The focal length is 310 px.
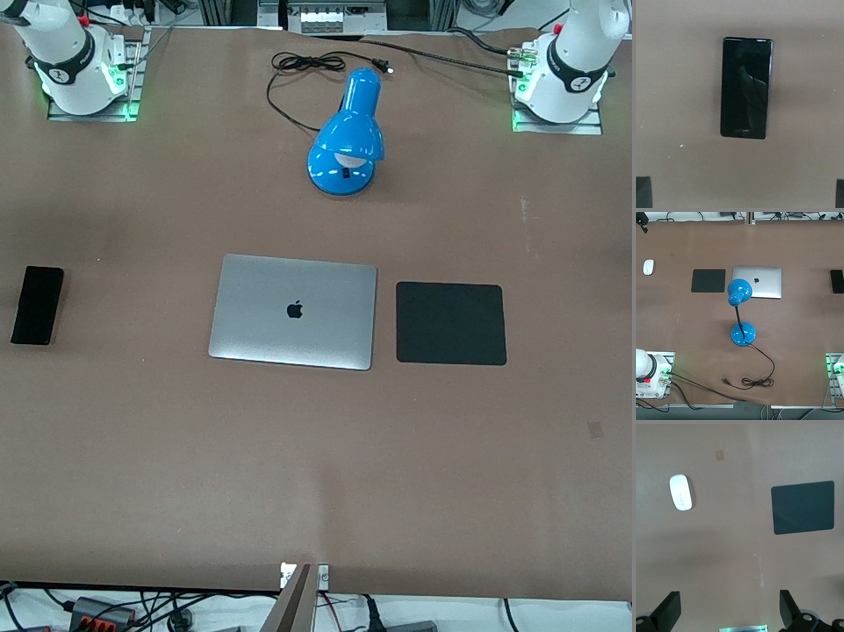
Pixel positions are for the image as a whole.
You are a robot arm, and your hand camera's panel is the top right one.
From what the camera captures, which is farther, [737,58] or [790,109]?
[790,109]

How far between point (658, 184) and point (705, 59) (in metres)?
0.232

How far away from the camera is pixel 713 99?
494mm

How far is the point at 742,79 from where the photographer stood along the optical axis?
0.464 m

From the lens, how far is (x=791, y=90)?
0.479 m

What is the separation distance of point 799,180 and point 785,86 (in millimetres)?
169

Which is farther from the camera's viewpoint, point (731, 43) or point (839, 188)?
point (731, 43)

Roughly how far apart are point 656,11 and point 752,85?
174 mm

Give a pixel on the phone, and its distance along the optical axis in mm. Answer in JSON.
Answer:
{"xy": [747, 87], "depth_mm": 468}

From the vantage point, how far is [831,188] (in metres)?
0.536

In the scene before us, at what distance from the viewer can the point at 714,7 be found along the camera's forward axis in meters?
0.442

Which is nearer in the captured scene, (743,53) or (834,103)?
(743,53)

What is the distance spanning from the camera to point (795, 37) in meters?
0.448

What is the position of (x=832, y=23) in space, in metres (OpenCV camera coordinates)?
(0.134, -0.116, 0.437)

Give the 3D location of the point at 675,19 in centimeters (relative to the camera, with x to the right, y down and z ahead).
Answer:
(-9.3, -12.2, 45.1)

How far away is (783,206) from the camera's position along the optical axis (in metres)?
0.555

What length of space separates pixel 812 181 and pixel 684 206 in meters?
0.224

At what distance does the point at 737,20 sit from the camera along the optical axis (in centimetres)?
44.6
